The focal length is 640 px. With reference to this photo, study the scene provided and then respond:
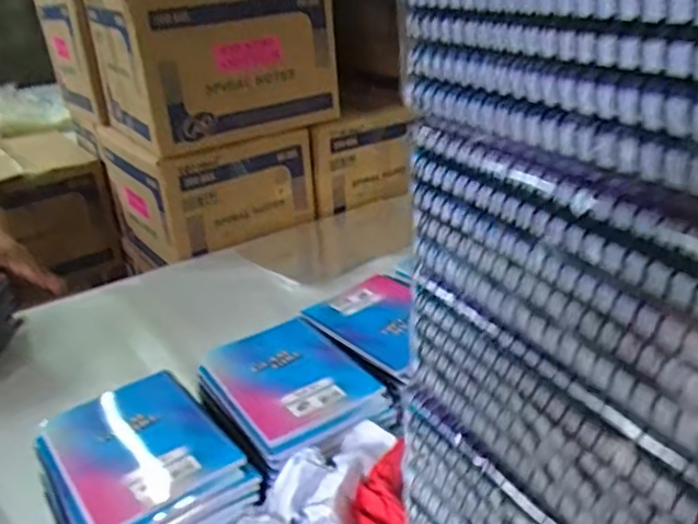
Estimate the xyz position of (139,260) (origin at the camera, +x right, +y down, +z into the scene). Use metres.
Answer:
(-0.520, -0.004, 1.600)

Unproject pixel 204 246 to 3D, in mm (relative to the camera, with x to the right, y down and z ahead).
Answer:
(-291, -32, 1289)

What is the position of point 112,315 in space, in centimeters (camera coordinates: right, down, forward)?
(-40.3, 9.0, 110.0)

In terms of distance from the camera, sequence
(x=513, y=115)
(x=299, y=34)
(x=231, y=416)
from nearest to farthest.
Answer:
(x=513, y=115) → (x=231, y=416) → (x=299, y=34)

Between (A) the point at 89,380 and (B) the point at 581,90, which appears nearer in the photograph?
(B) the point at 581,90

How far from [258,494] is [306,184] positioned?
850mm

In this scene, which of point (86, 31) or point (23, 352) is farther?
point (86, 31)

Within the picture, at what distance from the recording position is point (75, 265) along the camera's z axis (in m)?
1.451

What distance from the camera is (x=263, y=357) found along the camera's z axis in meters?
0.797

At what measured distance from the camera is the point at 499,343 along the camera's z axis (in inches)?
8.15

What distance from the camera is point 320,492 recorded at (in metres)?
0.607

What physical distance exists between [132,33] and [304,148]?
1.316 feet

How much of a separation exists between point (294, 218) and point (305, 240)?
6.7 centimetres

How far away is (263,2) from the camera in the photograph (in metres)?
1.214

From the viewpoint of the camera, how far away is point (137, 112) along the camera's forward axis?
1.253 m

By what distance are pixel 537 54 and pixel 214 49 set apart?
44.14 inches

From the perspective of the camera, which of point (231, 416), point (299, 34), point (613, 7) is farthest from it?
point (299, 34)

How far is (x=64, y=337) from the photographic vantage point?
105.3cm

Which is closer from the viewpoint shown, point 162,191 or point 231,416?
point 231,416

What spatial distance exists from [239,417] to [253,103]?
2.488 ft

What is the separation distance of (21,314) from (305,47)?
2.374 feet

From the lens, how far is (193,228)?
1269 millimetres

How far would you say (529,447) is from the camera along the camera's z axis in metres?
0.207
